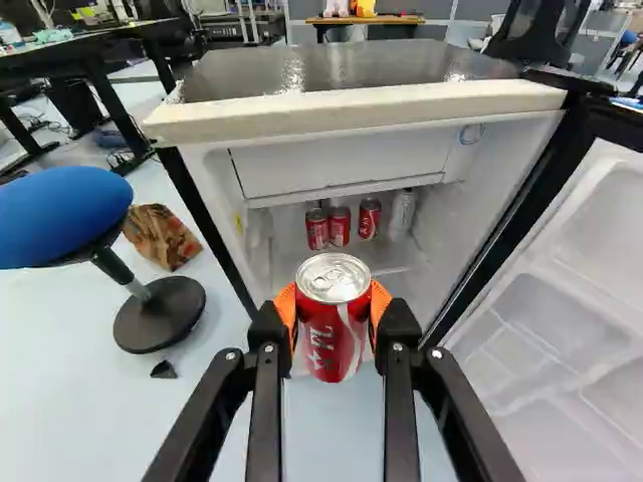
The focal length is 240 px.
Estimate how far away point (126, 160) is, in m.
1.68
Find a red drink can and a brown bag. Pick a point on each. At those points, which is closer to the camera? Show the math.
Red drink can: at (332, 280), depth: about 17.7 cm
Brown bag: at (162, 238), depth: about 99.2 cm
Compare the depths: 17.7 < 99.2
Closer: red drink can
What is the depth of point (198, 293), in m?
0.90
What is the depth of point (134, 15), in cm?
166.8
